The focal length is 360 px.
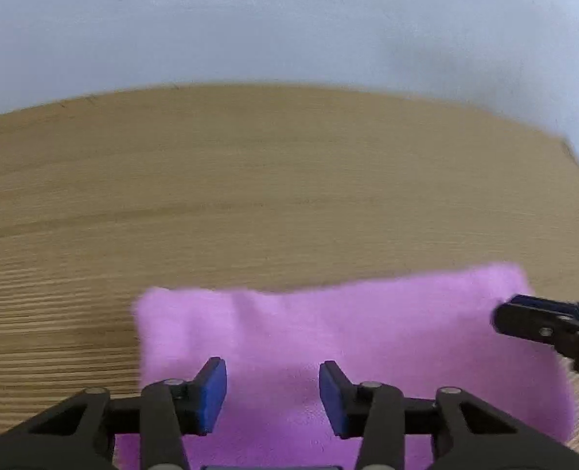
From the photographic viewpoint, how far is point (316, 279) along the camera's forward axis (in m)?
0.294

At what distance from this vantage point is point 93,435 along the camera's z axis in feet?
0.209

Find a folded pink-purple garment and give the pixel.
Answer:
(327, 334)

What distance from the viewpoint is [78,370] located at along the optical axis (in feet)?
0.700

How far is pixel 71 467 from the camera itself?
0.159ft

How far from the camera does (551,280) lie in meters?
0.332

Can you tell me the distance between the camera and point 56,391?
0.195 meters

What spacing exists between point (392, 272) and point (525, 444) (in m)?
0.260

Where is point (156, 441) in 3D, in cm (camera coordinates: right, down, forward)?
(-2.8, 4.3, 6.4)

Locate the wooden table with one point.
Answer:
[132, 206]

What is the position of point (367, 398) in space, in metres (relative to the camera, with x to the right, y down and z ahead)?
(0.023, 0.047, 0.096)

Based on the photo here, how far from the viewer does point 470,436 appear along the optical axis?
0.064 metres

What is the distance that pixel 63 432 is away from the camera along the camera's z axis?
69 millimetres
